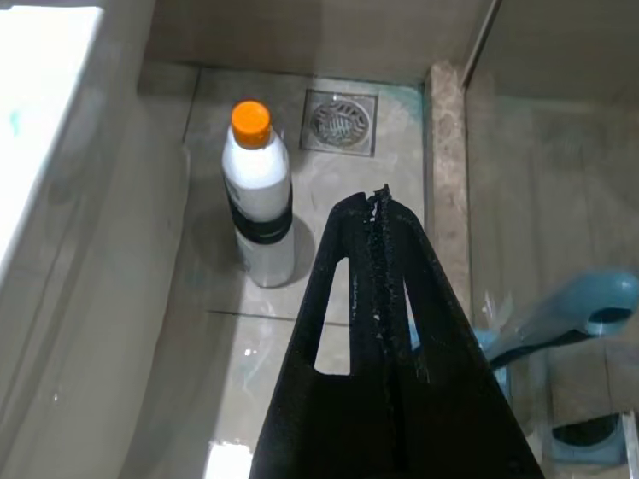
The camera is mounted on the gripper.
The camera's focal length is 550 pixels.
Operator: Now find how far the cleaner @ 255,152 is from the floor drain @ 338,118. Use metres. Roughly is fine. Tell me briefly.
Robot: Around 0.35m, point to point.
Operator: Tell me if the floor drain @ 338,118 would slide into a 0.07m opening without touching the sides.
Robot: no
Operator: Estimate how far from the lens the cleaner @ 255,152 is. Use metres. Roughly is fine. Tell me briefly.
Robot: 0.45m or so.
